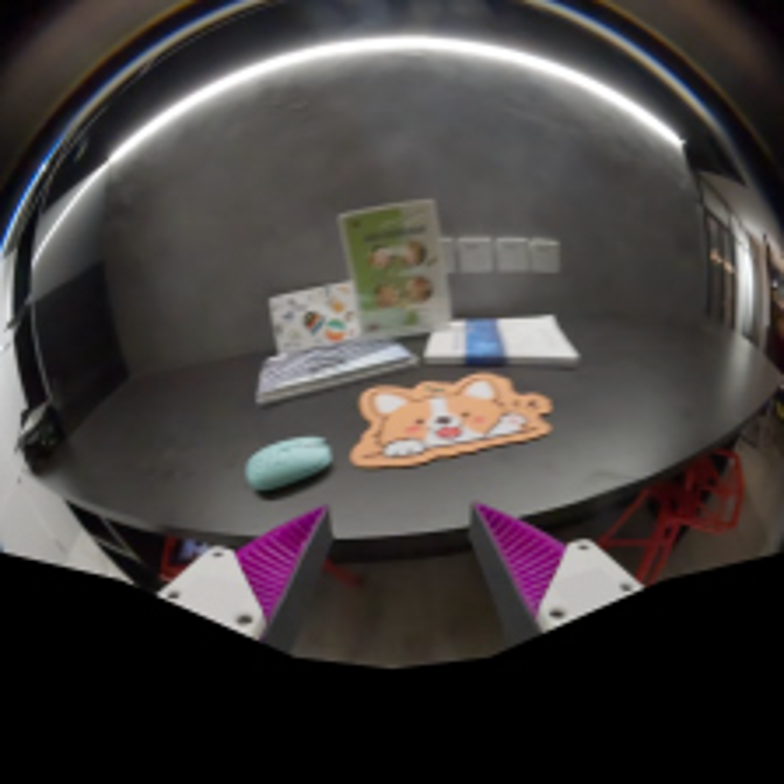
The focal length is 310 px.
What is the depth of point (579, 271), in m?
0.708
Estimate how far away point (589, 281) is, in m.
0.720
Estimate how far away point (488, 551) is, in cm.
11.1
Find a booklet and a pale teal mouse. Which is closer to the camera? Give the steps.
Booklet: pixel (393, 250), depth ≈ 62.7 cm
Pale teal mouse: pixel (281, 463), depth ≈ 31.3 cm
Compare the depths: 31.3 < 62.7
Answer: pale teal mouse
